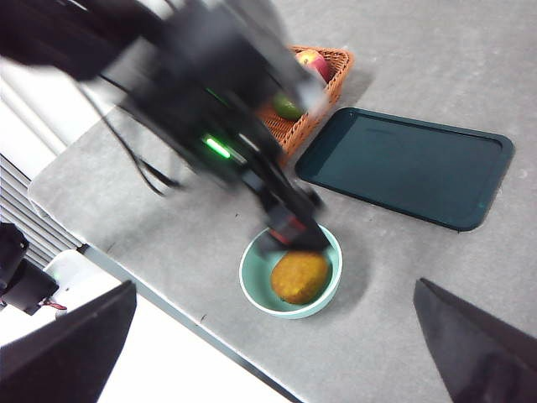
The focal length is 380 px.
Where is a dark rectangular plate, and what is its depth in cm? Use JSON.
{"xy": [403, 164], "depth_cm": 53.3}
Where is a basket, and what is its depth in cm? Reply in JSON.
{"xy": [340, 62], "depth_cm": 64.0}
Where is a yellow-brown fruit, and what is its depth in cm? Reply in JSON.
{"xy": [298, 278], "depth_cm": 42.5}
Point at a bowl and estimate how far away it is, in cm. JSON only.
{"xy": [252, 286], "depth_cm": 43.6}
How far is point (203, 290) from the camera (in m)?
0.504
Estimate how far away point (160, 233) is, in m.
0.587
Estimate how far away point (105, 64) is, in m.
0.269
